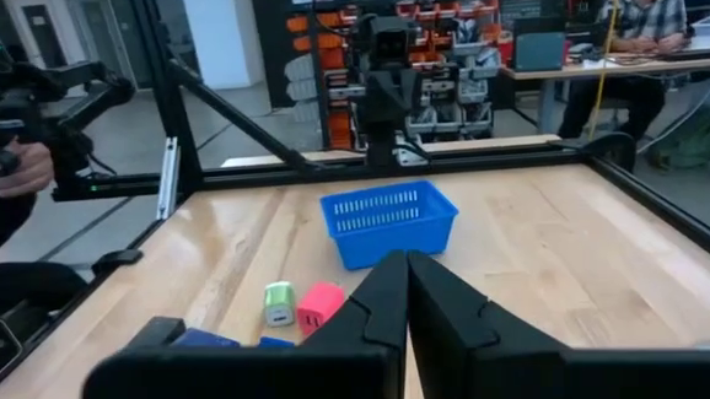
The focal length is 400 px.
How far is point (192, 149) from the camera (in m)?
0.728
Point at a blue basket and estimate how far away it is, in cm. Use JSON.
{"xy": [390, 231], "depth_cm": 45.5}
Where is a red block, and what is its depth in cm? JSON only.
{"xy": [321, 303], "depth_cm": 37.4}
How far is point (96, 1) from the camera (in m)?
4.280
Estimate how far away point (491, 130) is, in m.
2.199
